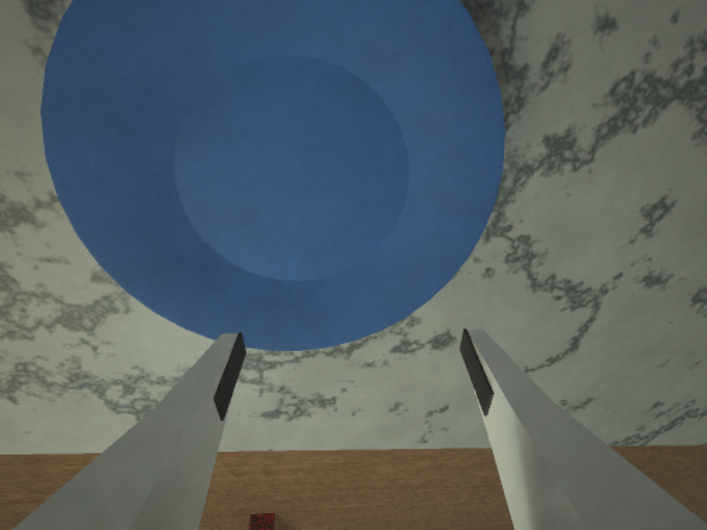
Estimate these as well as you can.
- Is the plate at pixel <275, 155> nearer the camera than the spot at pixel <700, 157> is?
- Yes
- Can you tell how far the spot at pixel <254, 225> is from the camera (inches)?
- 9.4 in
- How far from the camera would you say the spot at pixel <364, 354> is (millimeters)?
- 332 mm
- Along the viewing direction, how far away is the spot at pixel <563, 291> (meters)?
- 0.327 m
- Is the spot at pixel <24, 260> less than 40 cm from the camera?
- Yes
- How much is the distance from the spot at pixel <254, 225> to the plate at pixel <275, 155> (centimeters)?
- 5.1 cm
